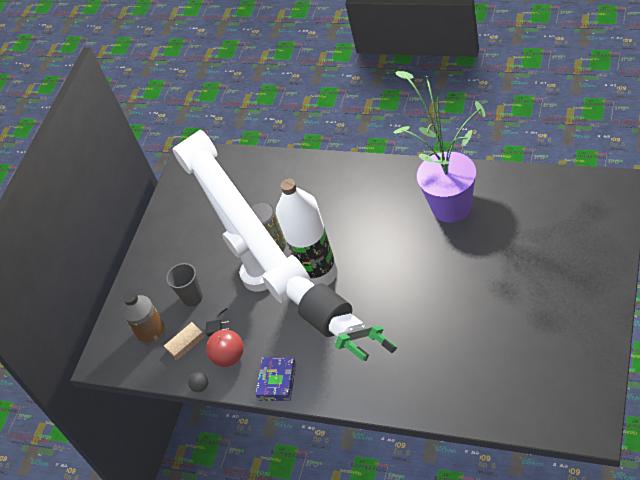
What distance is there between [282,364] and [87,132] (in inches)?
31.16

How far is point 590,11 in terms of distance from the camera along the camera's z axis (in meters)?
3.826

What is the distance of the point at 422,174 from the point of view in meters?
2.266

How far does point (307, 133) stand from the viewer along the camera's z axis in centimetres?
373.6

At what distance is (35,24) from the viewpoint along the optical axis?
4476mm

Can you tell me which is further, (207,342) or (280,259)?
(207,342)

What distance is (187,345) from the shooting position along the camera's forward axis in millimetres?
2235

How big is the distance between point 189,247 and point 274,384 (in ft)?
1.549

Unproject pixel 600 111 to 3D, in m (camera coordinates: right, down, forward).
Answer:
(0.968, -0.444, 3.517)

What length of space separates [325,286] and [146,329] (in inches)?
21.21

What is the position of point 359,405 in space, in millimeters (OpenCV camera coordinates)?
(81, 338, 2081)

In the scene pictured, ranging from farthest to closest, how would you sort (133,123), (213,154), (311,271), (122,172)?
(133,123) → (122,172) → (311,271) → (213,154)

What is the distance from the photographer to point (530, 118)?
356.2 centimetres

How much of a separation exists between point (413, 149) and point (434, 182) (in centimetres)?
135.5

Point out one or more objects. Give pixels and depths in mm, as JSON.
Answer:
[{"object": "box", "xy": [276, 379], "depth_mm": 2125}, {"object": "bottle", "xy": [306, 233], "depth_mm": 2127}]

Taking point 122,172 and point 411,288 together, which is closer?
point 411,288

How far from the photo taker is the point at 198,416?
3101mm

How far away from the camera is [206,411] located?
122.29 inches
